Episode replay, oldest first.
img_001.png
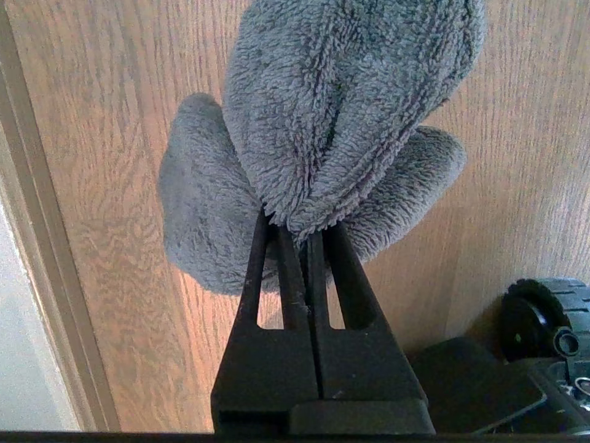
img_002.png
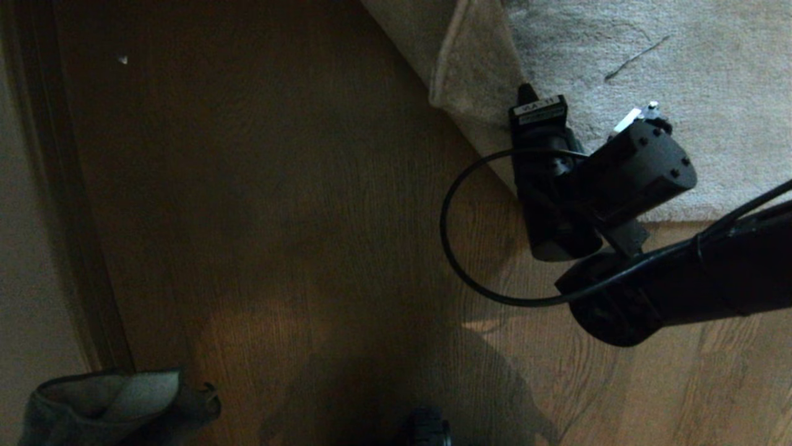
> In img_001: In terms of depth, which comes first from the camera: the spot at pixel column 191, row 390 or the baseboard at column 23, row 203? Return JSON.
{"value": "baseboard at column 23, row 203"}
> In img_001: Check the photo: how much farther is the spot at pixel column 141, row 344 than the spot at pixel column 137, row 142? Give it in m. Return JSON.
{"value_m": 0.099}
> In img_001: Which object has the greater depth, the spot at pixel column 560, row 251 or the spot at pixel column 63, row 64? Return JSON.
{"value": "spot at pixel column 560, row 251"}
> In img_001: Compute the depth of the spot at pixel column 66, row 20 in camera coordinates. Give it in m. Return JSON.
{"value_m": 0.381}
